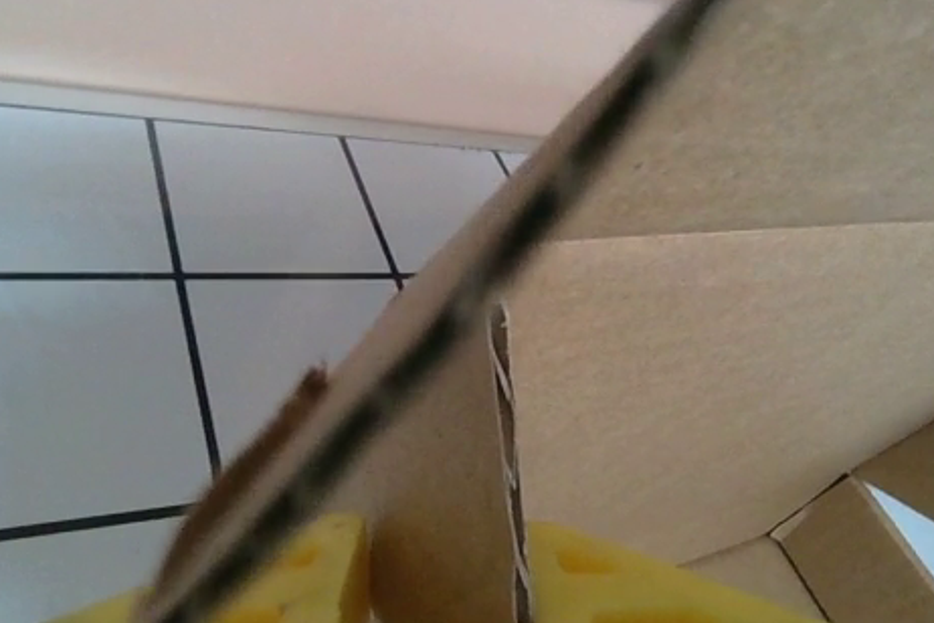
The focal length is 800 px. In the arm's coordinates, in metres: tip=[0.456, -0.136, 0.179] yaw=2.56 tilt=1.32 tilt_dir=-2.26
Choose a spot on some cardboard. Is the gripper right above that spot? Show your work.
Cardboard: at (819, 243)
Going straight down, the gripper lands: below the image
Error right in the image ≈ 0.059 m
Error up in the image ≈ 0.056 m
Image right, in the arm's axes = (cos(yaw), sin(yaw)) = (cos(2.56), sin(2.56)) = (-0.836, 0.549)
Image up, in the arm's axes = (-sin(yaw), cos(yaw)) = (-0.549, -0.836)
Move = error right × image right + error up × image up = 0.059 × (-0.836, 0.549) + 0.056 × (-0.549, -0.836) = (-0.080, -0.014) m
Target = tip + move = (0.456, -0.136) + (-0.080, -0.014) = (0.376, -0.150) m
Distance to move = √((-0.080)² + (-0.014)²) = 0.081 m
Lined up (within 0.02 m)? 0.081 ≥ 0.02, so no
